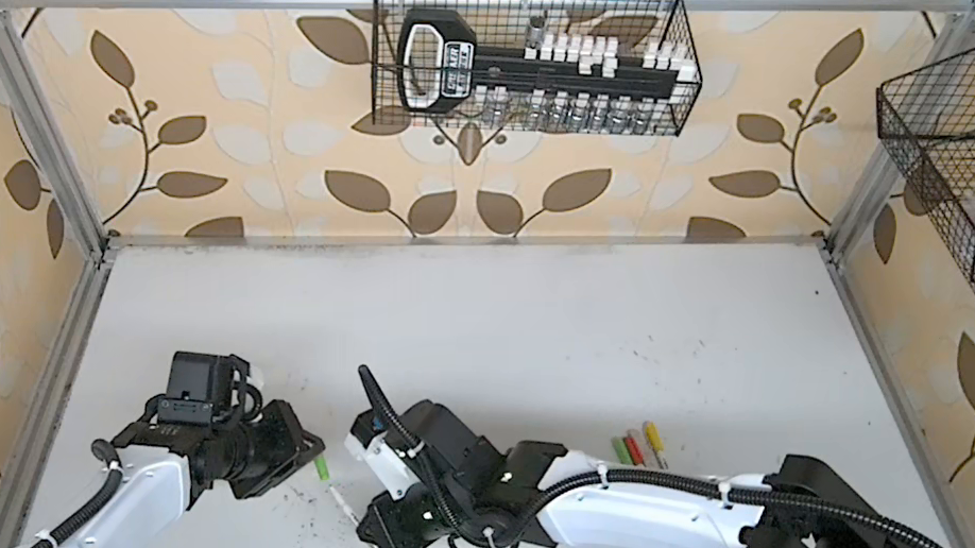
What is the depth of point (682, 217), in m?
1.244
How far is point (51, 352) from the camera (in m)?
1.180
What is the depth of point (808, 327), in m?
1.139
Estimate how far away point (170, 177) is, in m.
1.197
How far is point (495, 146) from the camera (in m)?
1.144
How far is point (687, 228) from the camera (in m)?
1.260
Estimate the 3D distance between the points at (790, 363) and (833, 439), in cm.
13.0
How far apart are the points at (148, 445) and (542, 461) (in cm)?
32.2
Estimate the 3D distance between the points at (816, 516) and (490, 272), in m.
0.755
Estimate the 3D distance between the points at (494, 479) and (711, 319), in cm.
60.8
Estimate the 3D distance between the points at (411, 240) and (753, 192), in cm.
53.5
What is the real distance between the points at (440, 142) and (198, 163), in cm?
36.2
